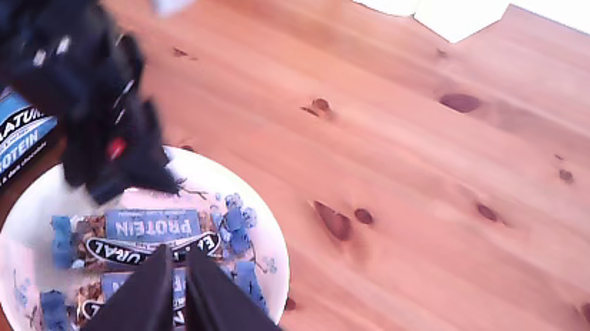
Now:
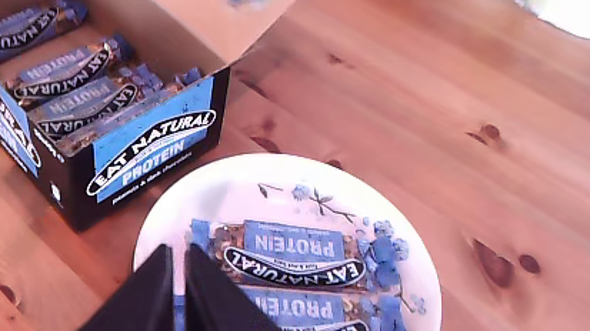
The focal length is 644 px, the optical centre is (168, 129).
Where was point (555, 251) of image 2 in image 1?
[384, 203]
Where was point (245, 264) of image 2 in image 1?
[107, 252]
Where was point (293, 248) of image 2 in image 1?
[152, 230]
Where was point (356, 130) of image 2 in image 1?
[204, 116]
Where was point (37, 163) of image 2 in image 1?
out of view
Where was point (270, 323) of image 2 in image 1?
on the gripper
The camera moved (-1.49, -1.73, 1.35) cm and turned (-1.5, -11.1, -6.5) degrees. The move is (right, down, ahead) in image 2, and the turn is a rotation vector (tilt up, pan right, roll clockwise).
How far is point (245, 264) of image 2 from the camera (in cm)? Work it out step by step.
In image 1: (107, 252)
Lens distortion: small
With the camera's turn undone = (107, 252) rotated by (1.5, 11.1, 6.5) degrees = (219, 234)
Disparity in y = 234 - 264 = -30 px
Pixels from centre = 234 - 129 = 105 px
Depth = (focal length * move down - pixels from centre * move ahead) / disparity = (644 * (-1.73) - 105 * 1.35) / (-30) = (-1114.12 - 141.75) / (-30) = -1255.87 / (-30) = 41.9 cm
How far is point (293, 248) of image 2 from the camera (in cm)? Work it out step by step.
In image 1: (152, 230)
Lens distortion: small
With the camera's turn undone = (152, 230) rotated by (1.5, 11.1, 6.5) degrees = (267, 219)
Disparity in y = 219 - 248 = -29 px
Pixels from centre = 219 - 129 = 90 px
Depth = (focal length * move down - pixels from centre * move ahead) / disparity = (644 * (-1.73) - 90 * 1.35) / (-29) = (-1114.12 - 121.5) / (-29) = -1235.62 / (-29) = 42.6 cm
